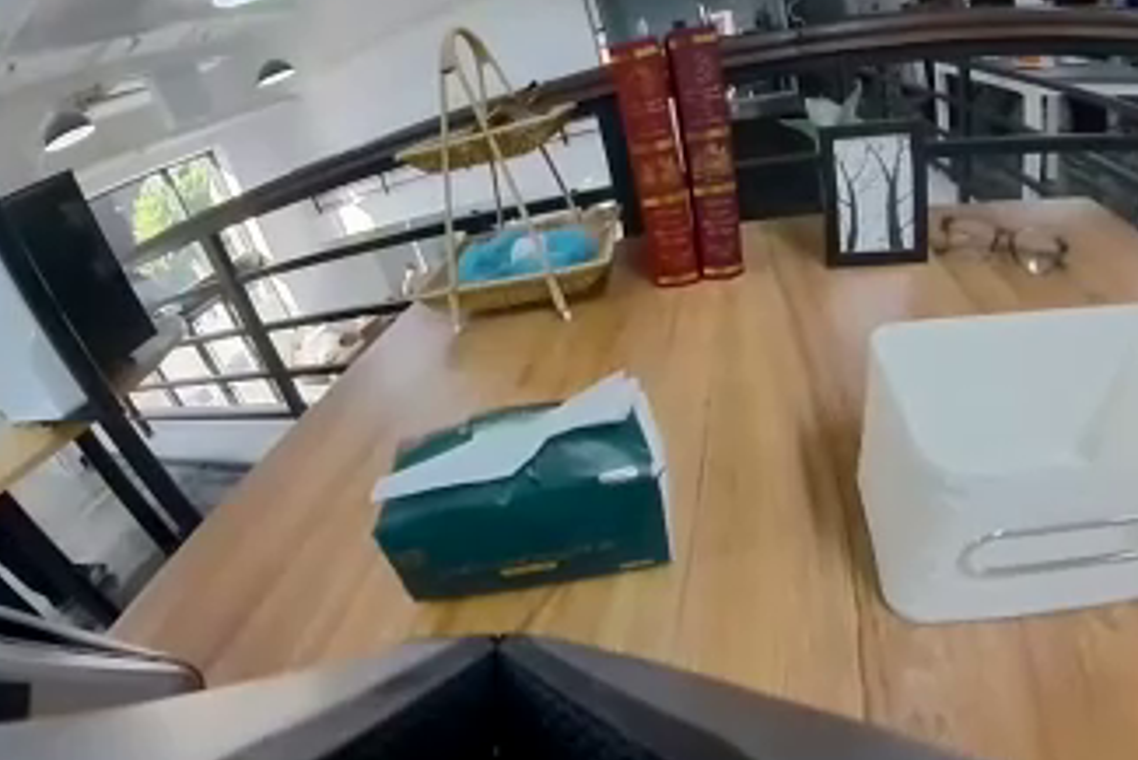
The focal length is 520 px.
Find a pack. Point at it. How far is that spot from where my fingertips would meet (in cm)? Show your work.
Where the fingertips would meet: at (478, 627), depth: about 10.7 cm
Pack: at (523, 492), depth: about 26.7 cm
Ahead = object depth - fingertip depth = 26.7 - 10.7 = 16.0 cm
Right of the fingertips: about 1.3 cm
Down from the fingertips: about 0.5 cm
Total distance = sqrt(ahead^2 + right^2 + down^2) = sqrt(16.0^2 + 1.3^2 + 0.5^2) = 16.1 cm
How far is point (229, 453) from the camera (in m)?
1.89
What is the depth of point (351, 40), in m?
5.09
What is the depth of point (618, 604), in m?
0.28
